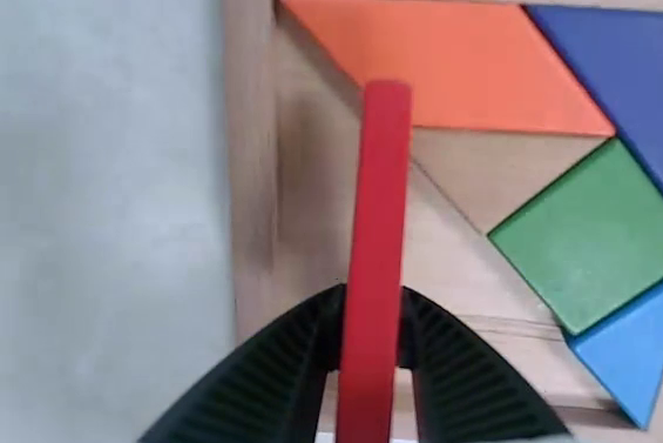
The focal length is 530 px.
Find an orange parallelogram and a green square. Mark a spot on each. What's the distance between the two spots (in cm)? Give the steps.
Orange parallelogram: at (458, 53), depth ~ 10.9 cm
Green square: at (596, 235), depth ~ 12.1 cm
Offset in the image plane ~ 5.0 cm
Depth offset = 12.1 - 10.9 = 1.2 cm
Total distance = sqrt(offset in the image plane**2 + depth offset**2) = sqrt(5.0**2 + 1.2**2) = 5.1 cm
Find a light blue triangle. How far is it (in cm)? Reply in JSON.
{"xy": [634, 342], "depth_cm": 13.0}
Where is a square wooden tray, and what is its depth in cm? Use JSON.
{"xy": [249, 153], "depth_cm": 12.5}
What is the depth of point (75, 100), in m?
0.125
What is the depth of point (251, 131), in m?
0.123
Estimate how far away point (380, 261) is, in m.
0.093
